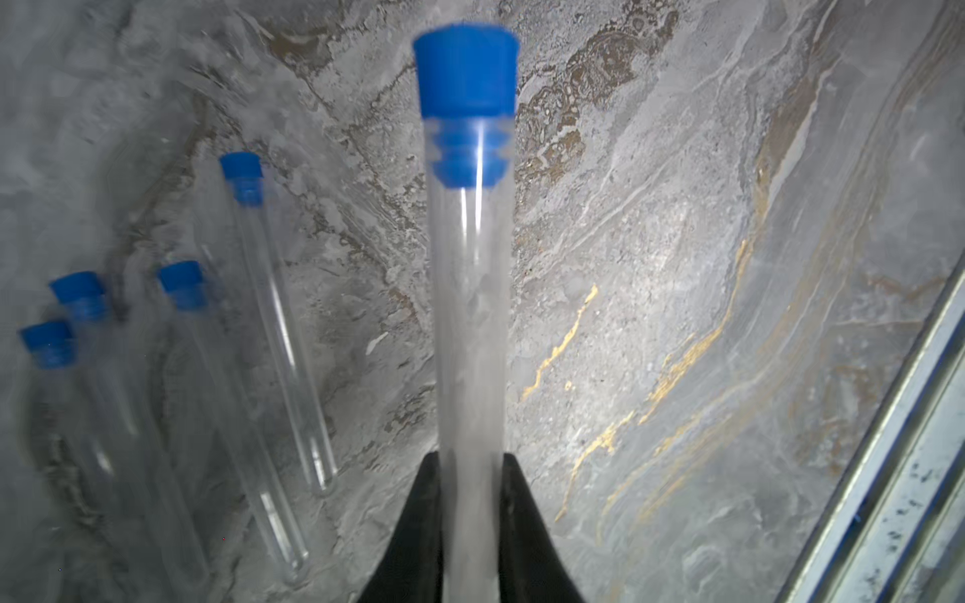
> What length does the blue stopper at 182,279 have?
I'd put the blue stopper at 182,279 at 2.2 cm.
